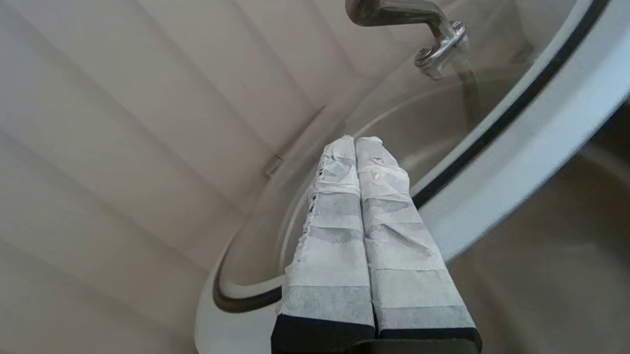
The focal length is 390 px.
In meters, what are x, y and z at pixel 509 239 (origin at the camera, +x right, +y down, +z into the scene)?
(0.175, 0.057, 0.344)

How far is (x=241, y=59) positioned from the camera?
40.8 cm

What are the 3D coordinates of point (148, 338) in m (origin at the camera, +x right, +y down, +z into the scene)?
(-0.184, 0.180, 0.431)

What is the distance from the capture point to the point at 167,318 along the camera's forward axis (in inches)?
17.28

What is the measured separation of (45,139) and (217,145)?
0.15 m

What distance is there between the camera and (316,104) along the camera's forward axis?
0.48 m

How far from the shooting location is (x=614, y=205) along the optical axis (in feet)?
0.94

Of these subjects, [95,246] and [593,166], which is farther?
[95,246]

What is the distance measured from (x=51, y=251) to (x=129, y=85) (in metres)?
0.17

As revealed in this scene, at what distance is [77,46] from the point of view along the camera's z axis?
0.32 m

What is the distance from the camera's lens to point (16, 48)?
292mm

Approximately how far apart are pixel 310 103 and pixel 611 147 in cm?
30.8

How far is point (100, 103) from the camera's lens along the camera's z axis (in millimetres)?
340

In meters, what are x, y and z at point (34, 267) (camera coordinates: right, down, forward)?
(-0.249, 0.080, 0.347)

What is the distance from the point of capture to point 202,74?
0.39m

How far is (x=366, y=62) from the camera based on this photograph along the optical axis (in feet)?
1.68

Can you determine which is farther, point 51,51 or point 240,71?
point 240,71

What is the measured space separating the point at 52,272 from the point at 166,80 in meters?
0.20

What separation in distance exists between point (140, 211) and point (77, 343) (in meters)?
0.14

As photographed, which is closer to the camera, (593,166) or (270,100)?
(593,166)

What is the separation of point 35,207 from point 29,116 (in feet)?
0.26
